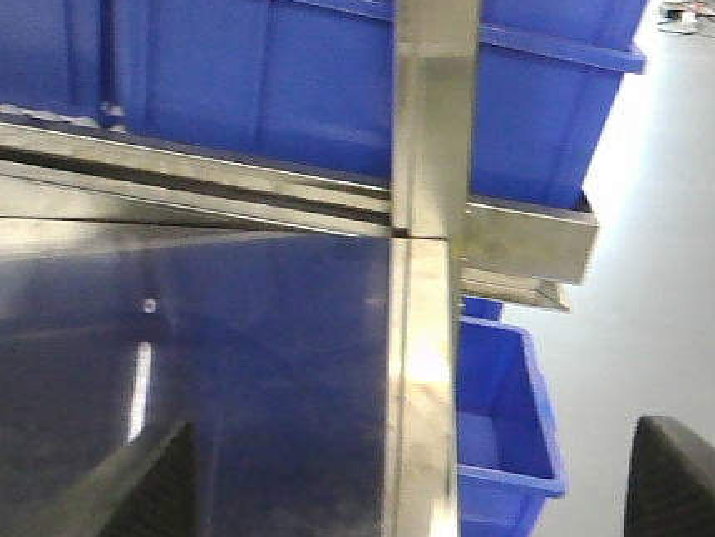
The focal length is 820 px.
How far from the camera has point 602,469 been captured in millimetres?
1570

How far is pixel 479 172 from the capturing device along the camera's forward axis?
78.6 cm

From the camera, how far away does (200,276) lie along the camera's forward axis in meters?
0.662

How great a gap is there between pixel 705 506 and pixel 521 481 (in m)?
1.090

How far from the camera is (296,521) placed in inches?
17.41

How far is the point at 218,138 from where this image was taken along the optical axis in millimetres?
793

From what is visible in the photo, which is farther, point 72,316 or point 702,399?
point 702,399

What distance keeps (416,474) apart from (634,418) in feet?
4.447

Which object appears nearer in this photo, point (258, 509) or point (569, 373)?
point (258, 509)

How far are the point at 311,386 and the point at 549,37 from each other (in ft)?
1.244

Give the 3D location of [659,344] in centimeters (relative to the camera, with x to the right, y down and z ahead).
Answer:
(71.1, 18.0, 190.6)

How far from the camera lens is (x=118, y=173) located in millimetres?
760

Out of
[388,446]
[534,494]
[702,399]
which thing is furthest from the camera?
[702,399]

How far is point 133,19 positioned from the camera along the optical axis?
73.9 cm

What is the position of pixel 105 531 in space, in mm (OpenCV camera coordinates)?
(-26, 28, 90)

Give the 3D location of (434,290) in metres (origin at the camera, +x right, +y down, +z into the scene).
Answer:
(0.061, 0.017, 0.645)

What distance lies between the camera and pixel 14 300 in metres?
0.628

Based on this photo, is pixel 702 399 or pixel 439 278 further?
pixel 702 399

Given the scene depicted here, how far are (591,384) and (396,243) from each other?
121.7 cm

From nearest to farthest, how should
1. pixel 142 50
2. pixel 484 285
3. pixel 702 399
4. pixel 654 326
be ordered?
pixel 142 50 → pixel 484 285 → pixel 702 399 → pixel 654 326

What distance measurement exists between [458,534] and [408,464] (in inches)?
2.20

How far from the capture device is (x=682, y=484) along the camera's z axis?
0.098 metres

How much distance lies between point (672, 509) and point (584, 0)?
0.672 metres
